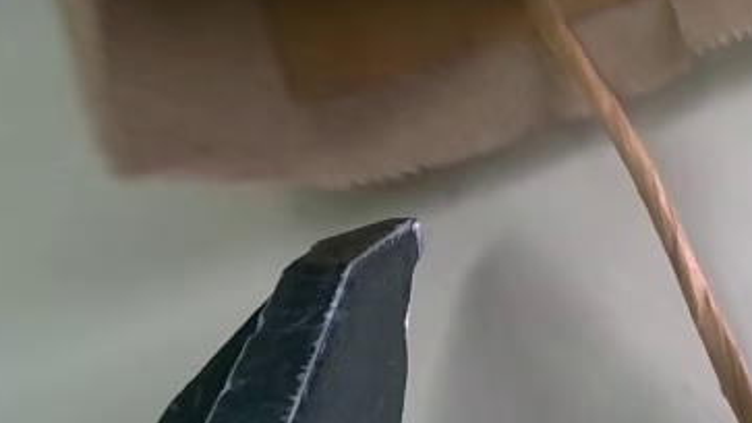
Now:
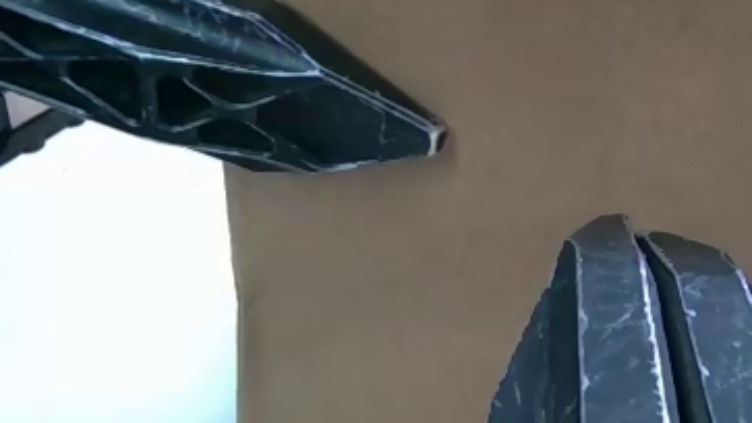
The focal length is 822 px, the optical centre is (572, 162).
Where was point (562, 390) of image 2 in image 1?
on the gripper
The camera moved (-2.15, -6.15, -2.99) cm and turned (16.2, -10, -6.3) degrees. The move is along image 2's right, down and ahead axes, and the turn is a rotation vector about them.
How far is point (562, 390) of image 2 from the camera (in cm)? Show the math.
In image 1: it moves with the camera, so can't triangulate
Depth ≈ 6.5 cm
